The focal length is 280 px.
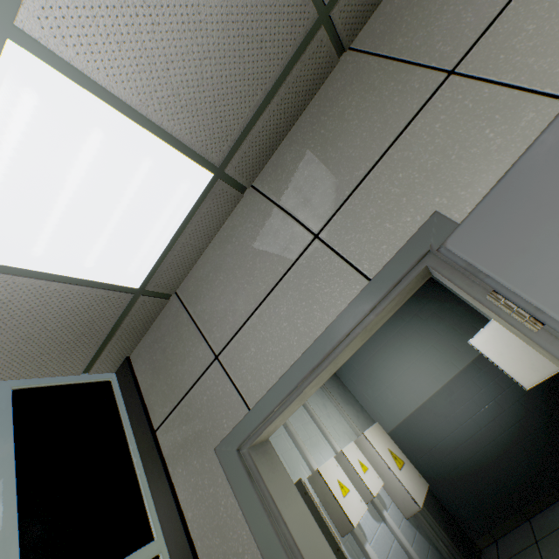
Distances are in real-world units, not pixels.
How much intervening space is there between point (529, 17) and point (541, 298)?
4.00 feet

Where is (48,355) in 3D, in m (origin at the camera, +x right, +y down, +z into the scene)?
(-1.57, 0.52, 1.90)

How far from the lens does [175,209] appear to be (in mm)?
1728

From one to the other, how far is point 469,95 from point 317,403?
3689mm

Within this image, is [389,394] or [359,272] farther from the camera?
[389,394]

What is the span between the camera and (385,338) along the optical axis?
479 centimetres

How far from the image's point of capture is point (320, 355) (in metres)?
1.38

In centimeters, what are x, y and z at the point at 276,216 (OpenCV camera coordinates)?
(-2, -40, 176)

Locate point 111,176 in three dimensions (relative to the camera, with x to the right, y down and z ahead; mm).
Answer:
(-851, -519, 1414)

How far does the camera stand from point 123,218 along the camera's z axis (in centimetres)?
159

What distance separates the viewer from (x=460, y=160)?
1224mm

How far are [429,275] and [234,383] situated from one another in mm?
1231

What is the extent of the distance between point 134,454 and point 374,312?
1955mm

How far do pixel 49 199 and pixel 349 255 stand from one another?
58.2 inches

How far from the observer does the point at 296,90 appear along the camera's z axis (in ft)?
5.50

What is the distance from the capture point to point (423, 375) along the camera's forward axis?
4371 millimetres

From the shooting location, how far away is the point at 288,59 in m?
1.54

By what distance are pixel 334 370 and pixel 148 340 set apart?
1542 mm

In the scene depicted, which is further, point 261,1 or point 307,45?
point 307,45

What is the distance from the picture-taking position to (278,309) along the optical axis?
161 centimetres

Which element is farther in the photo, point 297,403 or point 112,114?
point 297,403

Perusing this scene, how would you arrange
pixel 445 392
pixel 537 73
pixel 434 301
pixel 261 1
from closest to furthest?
1. pixel 537 73
2. pixel 261 1
3. pixel 445 392
4. pixel 434 301

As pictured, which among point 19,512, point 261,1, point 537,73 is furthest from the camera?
point 19,512
